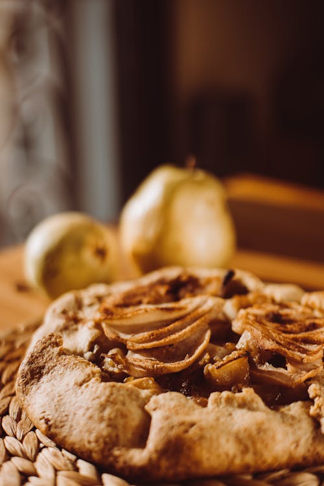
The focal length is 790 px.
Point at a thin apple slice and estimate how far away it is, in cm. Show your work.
Pixel: (171, 354)
Edge pixels: (130, 365), (208, 341)
Span in pixels = sqrt((208 - 130)^2 + (365 - 341)^2) = 82 px
Physical span ≈ 4.0 cm
Depth = focal length * physical span / span in pixels = 790 * 4.0 / 82 = 38.5 cm
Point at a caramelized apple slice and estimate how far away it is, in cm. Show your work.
Pixel: (229, 370)
Edge pixels: (206, 378), (248, 363)
Span in pixels = sqrt((248 - 206)^2 + (378 - 363)^2) = 45 px
Physical span ≈ 2.1 cm
Depth = focal length * physical span / span in pixels = 790 * 2.1 / 45 = 36.9 cm
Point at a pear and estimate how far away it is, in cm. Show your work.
Pixel: (178, 220)
Edge pixels: (120, 225), (230, 216)
Span in pixels = sqrt((230 - 120)^2 + (225 - 216)^2) = 110 px
Physical span ≈ 8.1 cm
Depth = focal length * physical span / span in pixels = 790 * 8.1 / 110 = 58.2 cm
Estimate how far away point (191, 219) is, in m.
0.571
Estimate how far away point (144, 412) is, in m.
0.357
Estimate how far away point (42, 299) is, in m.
0.562
